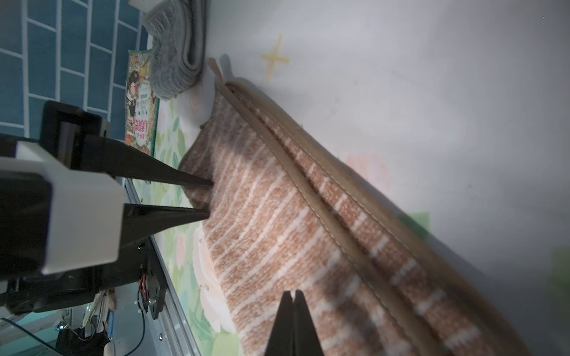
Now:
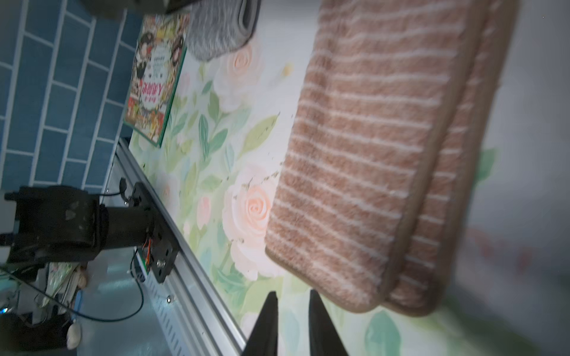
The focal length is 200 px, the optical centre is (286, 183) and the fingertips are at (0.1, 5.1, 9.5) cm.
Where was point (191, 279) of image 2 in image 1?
[176, 319]
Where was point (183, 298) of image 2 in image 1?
[171, 337]
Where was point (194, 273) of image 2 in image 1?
[178, 313]
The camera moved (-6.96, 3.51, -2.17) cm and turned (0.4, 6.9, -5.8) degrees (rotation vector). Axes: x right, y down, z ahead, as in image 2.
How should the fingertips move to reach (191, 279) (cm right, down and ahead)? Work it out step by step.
In image 1: (176, 319)
Lens distortion: small
Without the rotation = (176, 319) rotated by (-0.4, -6.9, 5.8) degrees = (127, 318)
Disparity in x = 127 - 191 = -64 px
Pixels from centre = 127 - 286 = -159 px
Depth = (focal length * move right - pixels from centre * move ahead) / disparity = (200 * (-6.96) - (-159) * (-2.17)) / (-64) = (-1392 - 345.03) / (-64) = -1737.03 / (-64) = 27.1 cm
Right of the camera ~ -13.0 cm
Down from the camera ~ 12.2 cm
Offset = (right, down, depth) - fingertips = (-13.0, 12.2, 27.1) - (0.1, 5.1, 9.5) = (-13.1, 7.1, 17.6) cm
Between the fingers? no
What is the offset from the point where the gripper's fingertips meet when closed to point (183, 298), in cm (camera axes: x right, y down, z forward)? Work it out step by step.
In image 1: (171, 337)
Lens distortion: small
Without the rotation = (171, 337) rotated by (-0.4, -6.9, 5.8) degrees = (118, 338)
Disparity in x = 118 - 183 = -65 px
Pixels from centre = 118 - 286 = -168 px
Depth = (focal length * move right - pixels from centre * move ahead) / disparity = (200 * (-6.96) - (-168) * (-2.17)) / (-65) = (-1392 - 364.56) / (-65) = -1756.56 / (-65) = 27.0 cm
Right of the camera ~ -14.0 cm
Down from the camera ~ 14.4 cm
Offset = (right, down, depth) - fingertips = (-14.0, 14.4, 27.0) - (0.1, 5.1, 9.5) = (-14.1, 9.3, 17.5) cm
Between the fingers? no
